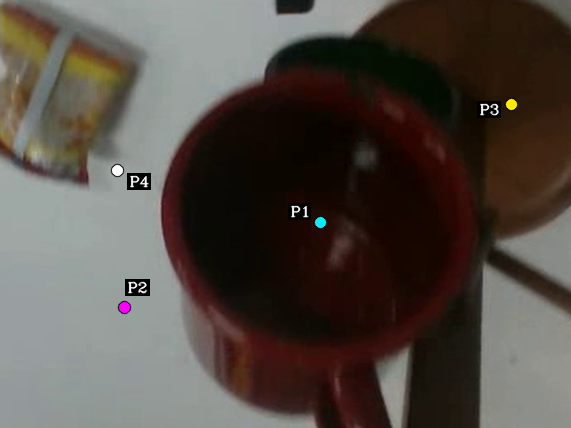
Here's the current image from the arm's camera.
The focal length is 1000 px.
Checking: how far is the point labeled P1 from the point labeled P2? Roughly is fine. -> ~294mm
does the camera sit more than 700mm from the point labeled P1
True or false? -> false
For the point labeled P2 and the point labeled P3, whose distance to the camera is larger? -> the point labeled P2
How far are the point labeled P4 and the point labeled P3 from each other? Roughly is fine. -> ~228mm
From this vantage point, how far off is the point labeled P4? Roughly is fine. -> ~593mm
